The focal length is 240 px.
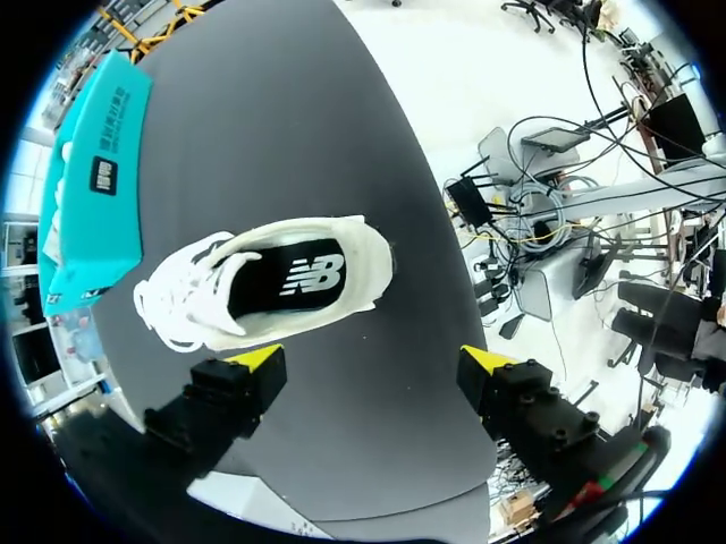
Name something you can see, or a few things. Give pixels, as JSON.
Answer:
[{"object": "shoe", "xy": [267, 285]}]

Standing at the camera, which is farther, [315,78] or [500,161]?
[500,161]

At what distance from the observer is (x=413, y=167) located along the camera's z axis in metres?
0.24

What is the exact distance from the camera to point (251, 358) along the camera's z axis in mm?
82

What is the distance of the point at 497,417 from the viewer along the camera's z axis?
6.6 centimetres

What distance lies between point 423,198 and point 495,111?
125.4 cm

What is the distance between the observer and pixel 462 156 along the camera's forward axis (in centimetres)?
88.2

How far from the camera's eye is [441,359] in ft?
0.81

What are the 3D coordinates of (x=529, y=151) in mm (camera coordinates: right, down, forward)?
(585, -420, 649)

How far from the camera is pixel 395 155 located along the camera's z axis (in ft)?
0.77

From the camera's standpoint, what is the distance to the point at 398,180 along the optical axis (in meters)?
0.24

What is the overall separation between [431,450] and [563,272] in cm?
81.8

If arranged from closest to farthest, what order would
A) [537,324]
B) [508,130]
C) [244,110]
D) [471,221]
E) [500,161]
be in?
[244,110]
[508,130]
[500,161]
[471,221]
[537,324]

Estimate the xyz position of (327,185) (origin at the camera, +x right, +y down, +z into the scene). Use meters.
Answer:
(-0.042, -0.084, 0.235)

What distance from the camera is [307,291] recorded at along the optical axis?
19.3cm

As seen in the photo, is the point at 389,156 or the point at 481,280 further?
the point at 481,280

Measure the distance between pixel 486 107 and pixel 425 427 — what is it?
4.666 feet

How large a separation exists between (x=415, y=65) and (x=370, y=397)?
1.51 m
